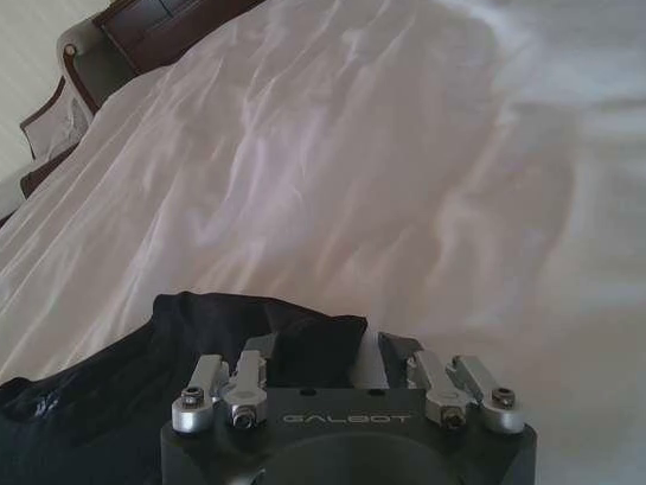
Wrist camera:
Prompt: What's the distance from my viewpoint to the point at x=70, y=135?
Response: Maybe 276.1 cm.

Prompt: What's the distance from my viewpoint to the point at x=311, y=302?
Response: Maybe 28.3 cm.

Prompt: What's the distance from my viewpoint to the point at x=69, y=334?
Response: Maybe 42.1 cm.

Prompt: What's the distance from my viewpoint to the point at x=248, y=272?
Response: Maybe 33.5 cm.

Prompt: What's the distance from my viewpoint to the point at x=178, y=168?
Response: Maybe 56.0 cm.

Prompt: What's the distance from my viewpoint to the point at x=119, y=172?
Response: Maybe 66.7 cm.

